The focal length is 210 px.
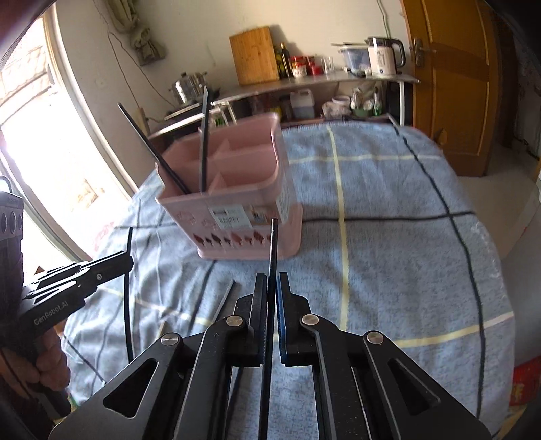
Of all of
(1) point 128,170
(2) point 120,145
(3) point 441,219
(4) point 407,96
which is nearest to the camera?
(3) point 441,219

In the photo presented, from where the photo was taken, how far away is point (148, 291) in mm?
267

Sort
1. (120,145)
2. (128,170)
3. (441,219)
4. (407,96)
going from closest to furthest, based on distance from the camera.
(441,219), (407,96), (120,145), (128,170)

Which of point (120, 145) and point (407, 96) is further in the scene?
point (120, 145)

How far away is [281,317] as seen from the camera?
3.23 inches

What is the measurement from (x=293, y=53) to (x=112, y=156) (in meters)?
1.462

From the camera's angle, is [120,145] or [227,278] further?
[120,145]

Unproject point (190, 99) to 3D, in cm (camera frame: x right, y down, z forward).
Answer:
(-53.0, -86.4, 114.7)

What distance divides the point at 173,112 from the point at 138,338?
1404 millimetres

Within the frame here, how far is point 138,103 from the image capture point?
1.139 m

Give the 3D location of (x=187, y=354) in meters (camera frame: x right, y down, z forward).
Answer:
(-0.031, 0.049, 0.065)

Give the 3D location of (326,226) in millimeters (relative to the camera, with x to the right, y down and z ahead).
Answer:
(73, -1, 262)

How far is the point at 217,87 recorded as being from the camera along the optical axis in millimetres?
1364

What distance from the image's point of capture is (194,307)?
9.22 inches

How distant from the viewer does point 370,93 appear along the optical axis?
1.073m

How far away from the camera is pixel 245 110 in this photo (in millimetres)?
1300

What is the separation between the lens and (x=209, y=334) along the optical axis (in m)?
0.070

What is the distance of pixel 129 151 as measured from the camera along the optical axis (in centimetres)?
118.0

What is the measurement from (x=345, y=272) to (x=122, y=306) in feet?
1.107

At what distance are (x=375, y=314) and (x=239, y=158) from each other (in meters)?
0.210

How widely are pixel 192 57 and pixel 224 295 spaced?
5.869 ft

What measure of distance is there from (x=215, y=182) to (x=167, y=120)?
143.1cm

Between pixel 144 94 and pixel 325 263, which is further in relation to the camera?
pixel 144 94
